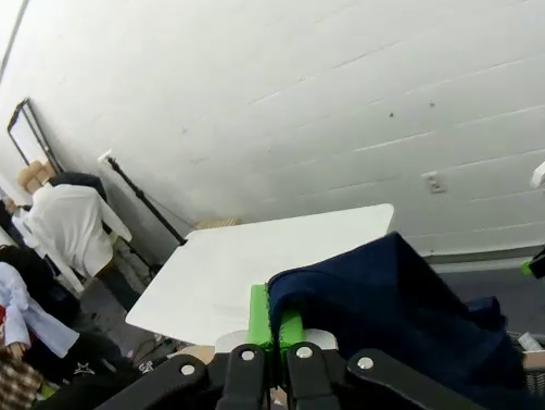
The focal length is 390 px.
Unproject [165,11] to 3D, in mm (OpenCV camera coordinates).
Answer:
(-508, -888, 1631)

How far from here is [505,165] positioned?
1414 millimetres

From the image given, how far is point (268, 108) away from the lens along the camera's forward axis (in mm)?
1800

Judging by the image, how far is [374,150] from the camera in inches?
66.61

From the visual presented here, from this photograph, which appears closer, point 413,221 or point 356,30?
point 356,30

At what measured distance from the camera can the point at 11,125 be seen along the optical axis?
329.9cm

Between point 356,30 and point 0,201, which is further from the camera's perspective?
point 0,201

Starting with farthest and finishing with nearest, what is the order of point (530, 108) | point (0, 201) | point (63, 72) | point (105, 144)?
point (0, 201)
point (105, 144)
point (63, 72)
point (530, 108)

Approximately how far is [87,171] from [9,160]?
7.061 ft

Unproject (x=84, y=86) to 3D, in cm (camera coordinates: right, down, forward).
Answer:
(-127.0, -77.7, 235.0)

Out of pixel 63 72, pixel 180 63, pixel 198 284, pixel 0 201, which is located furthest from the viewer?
pixel 0 201

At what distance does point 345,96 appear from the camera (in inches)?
61.30

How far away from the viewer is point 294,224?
147.5 cm

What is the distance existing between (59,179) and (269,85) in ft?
6.225

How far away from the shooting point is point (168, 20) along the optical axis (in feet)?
5.454

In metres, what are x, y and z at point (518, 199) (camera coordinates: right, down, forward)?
(1.072, -0.018, 1.491)

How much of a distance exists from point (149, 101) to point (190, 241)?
2.863ft

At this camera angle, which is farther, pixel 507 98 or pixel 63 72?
pixel 63 72

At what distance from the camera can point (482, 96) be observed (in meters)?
1.260

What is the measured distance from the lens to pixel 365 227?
3.990 ft

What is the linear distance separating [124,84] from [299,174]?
1.165m

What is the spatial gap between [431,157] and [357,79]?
45.9cm

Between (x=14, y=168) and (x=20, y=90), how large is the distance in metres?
2.074
